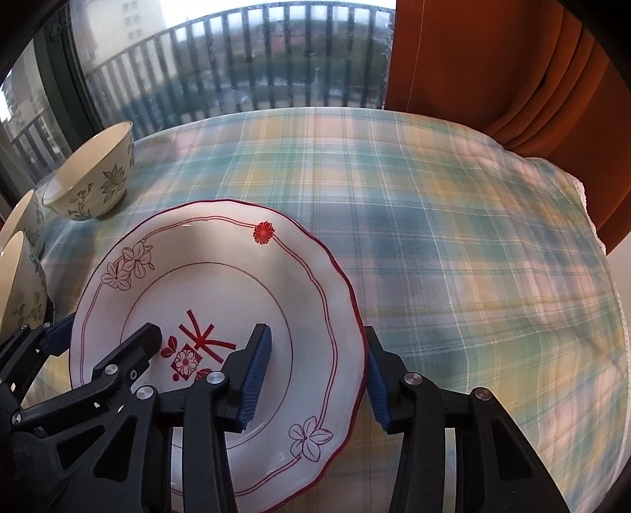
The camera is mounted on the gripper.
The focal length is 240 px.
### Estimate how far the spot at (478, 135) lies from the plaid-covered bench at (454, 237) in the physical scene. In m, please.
Estimated: 0.207m.

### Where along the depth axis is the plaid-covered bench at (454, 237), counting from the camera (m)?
Somewhere near 0.168m.

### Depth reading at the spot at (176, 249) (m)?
It's roughly 0.136m from the lens.

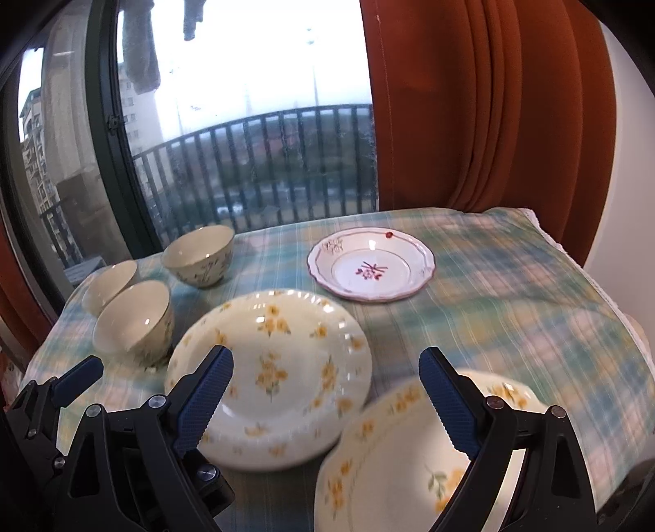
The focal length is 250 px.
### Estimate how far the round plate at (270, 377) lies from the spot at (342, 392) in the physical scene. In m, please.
Estimated: 0.081m.

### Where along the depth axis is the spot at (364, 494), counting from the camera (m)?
Somewhere near 0.141m.

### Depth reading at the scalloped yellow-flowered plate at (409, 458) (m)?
It's roughly 0.160m from the lens.

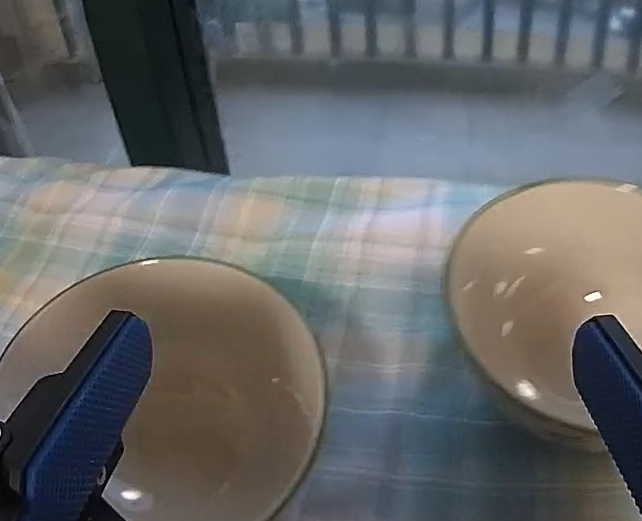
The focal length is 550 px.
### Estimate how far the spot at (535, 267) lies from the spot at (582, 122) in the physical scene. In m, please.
Estimated: 0.319m.

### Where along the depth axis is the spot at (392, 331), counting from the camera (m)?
Somewhere near 0.264m.

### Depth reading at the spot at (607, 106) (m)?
It's roughly 0.452m from the lens.

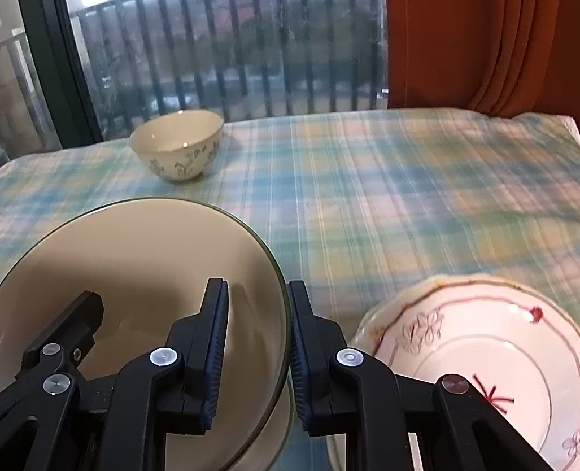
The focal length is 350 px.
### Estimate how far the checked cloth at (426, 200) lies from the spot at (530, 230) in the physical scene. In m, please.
Estimated: 0.133m.

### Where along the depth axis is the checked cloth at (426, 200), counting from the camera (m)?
Somewhere near 0.383m.

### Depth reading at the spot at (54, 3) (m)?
It's roughly 0.482m from the lens.

